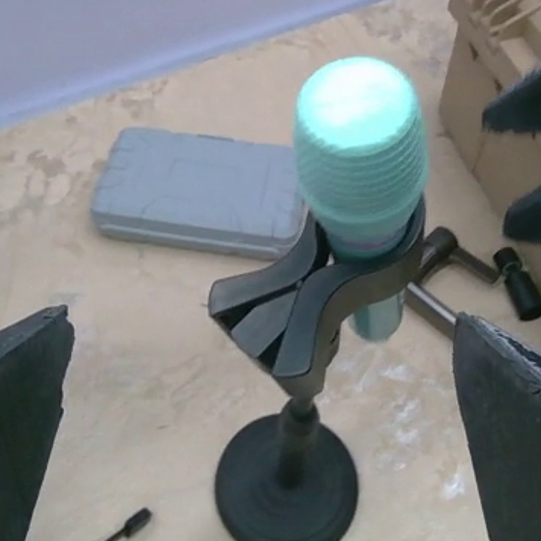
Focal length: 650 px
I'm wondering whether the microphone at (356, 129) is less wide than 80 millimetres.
yes

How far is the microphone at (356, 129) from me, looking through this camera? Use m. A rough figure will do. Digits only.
0.19

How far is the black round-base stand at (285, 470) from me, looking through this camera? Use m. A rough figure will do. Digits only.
0.47

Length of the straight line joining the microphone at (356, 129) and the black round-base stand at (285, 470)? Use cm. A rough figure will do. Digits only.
35

